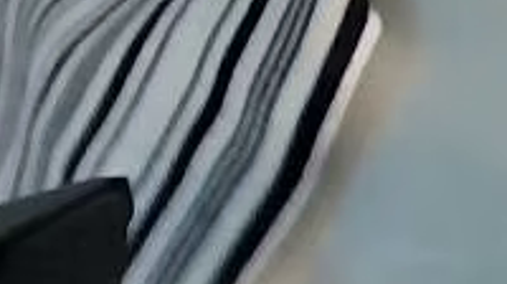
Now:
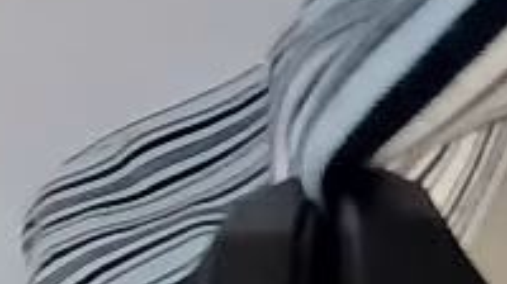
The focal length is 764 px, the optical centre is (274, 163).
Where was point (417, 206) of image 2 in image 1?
on the gripper
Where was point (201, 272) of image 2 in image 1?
on the gripper
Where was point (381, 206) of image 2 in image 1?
on the gripper
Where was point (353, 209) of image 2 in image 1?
on the gripper
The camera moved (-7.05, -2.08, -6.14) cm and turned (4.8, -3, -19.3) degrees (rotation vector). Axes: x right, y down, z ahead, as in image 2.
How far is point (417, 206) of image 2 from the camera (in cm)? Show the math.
Match in image 1: it moves with the camera, so can't triangulate
Estimated depth: about 8.1 cm
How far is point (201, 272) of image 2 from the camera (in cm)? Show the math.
Match in image 1: it moves with the camera, so can't triangulate
Estimated depth: about 7.4 cm
